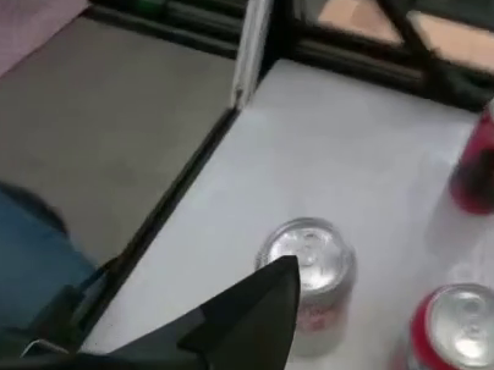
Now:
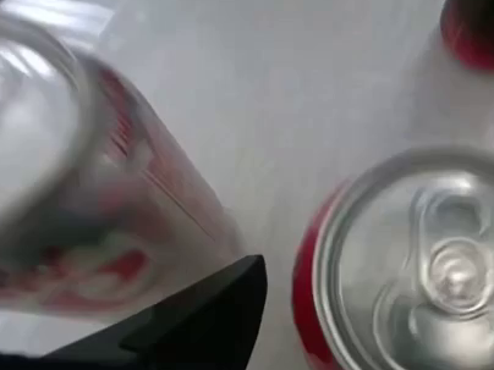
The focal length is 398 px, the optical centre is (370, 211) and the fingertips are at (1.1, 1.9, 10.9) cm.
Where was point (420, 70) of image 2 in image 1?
[437, 211]
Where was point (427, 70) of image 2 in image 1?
[441, 211]
